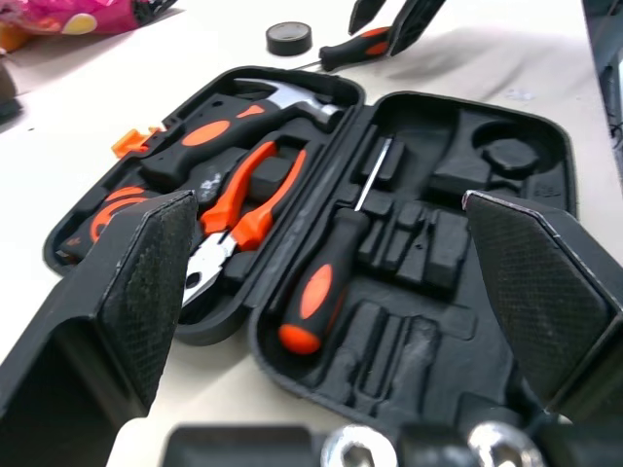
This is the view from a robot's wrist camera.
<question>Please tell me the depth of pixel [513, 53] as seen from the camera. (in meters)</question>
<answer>Roughly 0.392 m.</answer>
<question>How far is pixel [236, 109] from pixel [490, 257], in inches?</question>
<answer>10.2 in or so.</answer>
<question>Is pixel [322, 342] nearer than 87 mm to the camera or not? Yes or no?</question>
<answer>No.</answer>
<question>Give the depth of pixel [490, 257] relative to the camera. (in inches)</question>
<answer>3.5 in.</answer>
